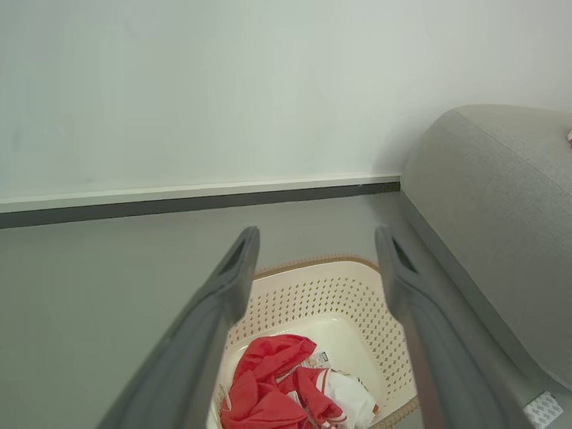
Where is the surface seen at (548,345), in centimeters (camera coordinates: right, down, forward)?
(40.1, 20.0, 38.7)

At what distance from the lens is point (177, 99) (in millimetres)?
526

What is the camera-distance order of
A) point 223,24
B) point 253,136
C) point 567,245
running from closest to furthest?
point 567,245 → point 223,24 → point 253,136

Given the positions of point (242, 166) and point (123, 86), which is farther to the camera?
point (242, 166)

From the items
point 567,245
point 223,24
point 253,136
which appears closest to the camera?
point 567,245

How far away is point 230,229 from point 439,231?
0.45 metres

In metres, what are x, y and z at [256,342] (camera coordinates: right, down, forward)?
(-0.047, 0.209, 0.471)

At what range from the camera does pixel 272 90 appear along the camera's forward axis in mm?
563

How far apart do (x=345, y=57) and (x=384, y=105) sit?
15.3cm

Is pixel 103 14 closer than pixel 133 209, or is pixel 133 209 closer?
pixel 103 14

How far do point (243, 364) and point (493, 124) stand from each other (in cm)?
61.2

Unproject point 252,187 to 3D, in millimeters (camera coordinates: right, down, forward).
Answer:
(-75, -60, 688)

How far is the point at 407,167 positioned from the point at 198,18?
50.3 cm

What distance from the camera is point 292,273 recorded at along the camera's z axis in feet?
1.46

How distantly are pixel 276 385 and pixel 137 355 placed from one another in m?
0.21

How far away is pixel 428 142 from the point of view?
2.000ft

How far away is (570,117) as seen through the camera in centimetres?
53.2

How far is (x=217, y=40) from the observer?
1.595 feet

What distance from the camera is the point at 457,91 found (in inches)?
27.02

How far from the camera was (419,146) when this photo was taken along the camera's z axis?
63.2 centimetres

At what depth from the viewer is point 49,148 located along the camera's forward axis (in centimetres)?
51.5

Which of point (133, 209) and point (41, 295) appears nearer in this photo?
point (41, 295)

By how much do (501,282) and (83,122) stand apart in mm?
749
